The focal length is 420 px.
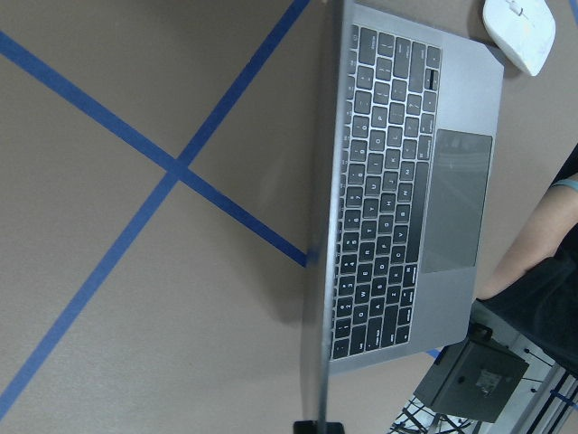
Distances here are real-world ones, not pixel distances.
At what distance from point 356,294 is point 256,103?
179 mm

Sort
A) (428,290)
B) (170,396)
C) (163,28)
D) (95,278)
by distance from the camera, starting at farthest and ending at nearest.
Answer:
(428,290)
(170,396)
(95,278)
(163,28)

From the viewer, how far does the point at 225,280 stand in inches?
13.10

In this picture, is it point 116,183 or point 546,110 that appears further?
point 546,110

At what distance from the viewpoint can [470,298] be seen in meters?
0.44

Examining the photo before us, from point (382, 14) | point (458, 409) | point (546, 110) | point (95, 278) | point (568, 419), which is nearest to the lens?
point (95, 278)

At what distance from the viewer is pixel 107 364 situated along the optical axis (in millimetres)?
303

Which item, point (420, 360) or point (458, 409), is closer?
point (420, 360)

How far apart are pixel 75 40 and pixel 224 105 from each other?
0.10 m

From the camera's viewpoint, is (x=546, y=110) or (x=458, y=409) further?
(x=458, y=409)

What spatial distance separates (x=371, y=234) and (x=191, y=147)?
164 mm

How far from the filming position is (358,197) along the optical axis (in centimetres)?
33.9

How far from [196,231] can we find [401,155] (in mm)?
179

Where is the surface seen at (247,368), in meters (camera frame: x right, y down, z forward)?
(-0.036, 0.132, 0.369)

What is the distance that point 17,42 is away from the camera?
0.23 metres

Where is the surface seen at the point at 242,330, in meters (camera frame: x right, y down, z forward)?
(-0.039, 0.095, 0.355)

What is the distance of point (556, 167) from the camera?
0.52 m

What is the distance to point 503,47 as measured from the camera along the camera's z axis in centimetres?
39.7

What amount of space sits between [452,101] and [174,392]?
0.34 meters

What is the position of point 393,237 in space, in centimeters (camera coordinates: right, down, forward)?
(9.1, 1.6, 36.6)

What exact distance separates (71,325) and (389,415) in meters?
0.37

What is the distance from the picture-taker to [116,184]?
27.3 cm

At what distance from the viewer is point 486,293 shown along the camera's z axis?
58.7 cm
